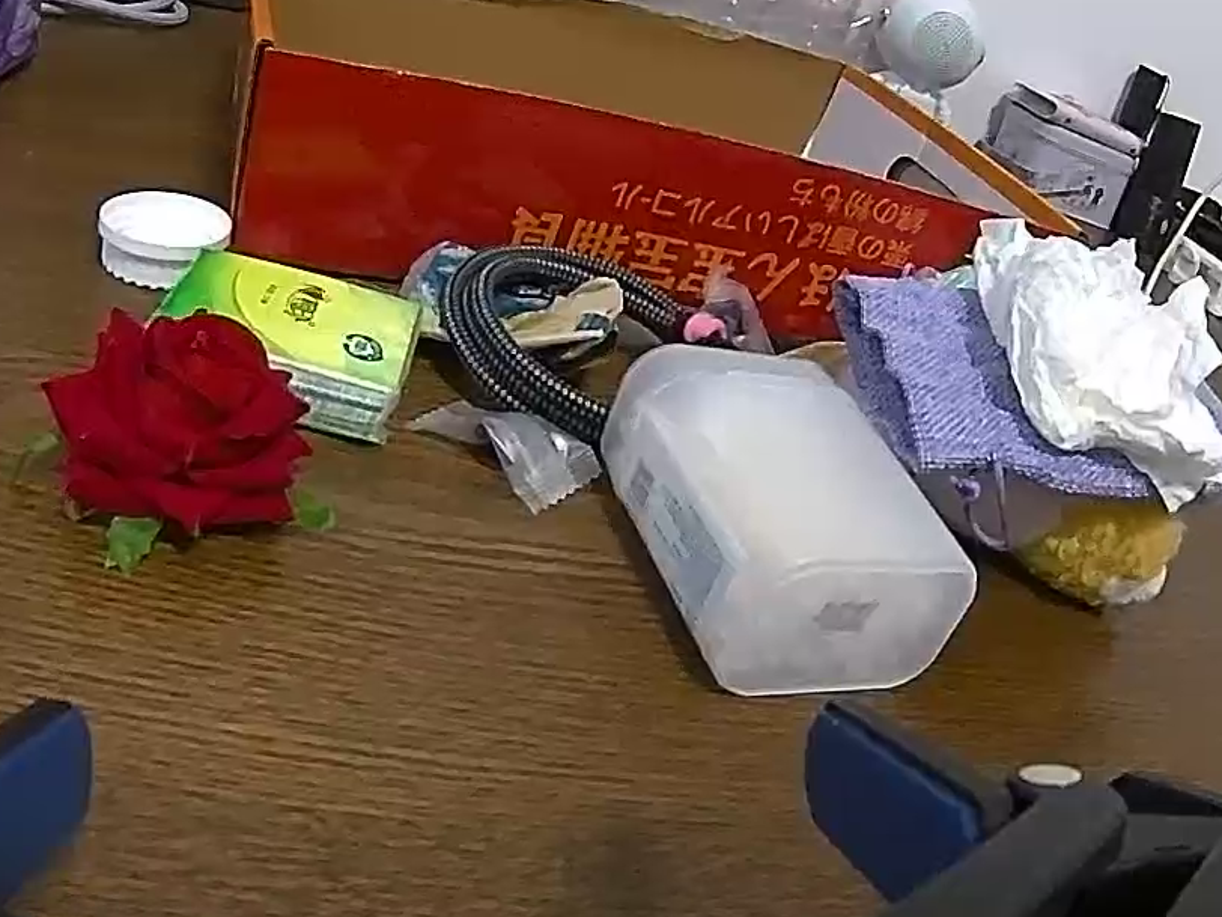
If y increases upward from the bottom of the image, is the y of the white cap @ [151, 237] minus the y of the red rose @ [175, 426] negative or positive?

Positive

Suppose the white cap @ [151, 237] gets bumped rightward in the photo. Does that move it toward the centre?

Yes

